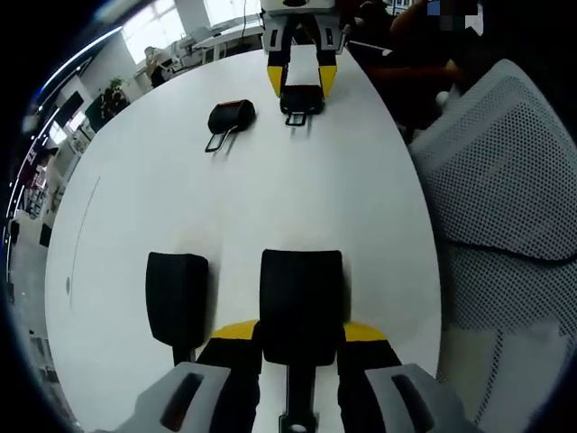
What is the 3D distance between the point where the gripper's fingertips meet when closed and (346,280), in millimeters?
43

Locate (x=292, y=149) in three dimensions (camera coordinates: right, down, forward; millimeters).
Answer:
(-5, -83, 183)

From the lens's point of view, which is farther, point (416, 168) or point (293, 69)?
point (293, 69)

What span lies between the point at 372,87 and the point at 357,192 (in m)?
0.23

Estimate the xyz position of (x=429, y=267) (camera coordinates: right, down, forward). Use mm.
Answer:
(110, 31, 130)

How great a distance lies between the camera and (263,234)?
15.2 centimetres

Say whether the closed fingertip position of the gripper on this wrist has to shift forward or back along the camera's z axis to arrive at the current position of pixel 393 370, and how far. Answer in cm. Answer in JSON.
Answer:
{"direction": "back", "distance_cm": 6.5}

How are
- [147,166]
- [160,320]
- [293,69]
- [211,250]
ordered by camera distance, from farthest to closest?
[293,69], [147,166], [211,250], [160,320]

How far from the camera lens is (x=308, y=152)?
18.0cm

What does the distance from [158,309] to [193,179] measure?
138 millimetres

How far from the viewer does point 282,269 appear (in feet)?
0.35

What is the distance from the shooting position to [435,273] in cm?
12.8

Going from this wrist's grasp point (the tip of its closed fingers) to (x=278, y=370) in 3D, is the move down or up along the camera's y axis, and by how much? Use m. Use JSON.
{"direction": "down", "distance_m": 0.045}

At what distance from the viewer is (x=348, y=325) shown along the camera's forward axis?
0.310 ft

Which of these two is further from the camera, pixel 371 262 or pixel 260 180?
pixel 260 180

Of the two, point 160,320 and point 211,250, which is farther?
point 211,250

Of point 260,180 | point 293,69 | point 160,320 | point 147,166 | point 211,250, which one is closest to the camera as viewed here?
point 160,320

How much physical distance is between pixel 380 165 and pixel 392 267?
0.325ft

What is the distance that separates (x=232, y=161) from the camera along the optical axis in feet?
0.61

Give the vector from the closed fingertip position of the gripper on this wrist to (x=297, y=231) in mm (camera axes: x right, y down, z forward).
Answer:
(-4, -58, 35)

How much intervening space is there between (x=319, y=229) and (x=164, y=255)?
12.3 cm

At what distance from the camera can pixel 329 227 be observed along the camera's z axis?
5.89 inches

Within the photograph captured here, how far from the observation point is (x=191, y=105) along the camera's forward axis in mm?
254

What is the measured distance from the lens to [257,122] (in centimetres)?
20.6

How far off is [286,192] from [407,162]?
0.428ft

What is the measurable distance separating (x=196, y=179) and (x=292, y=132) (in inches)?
4.62

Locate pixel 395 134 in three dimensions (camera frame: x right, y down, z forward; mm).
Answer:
(115, -112, 184)
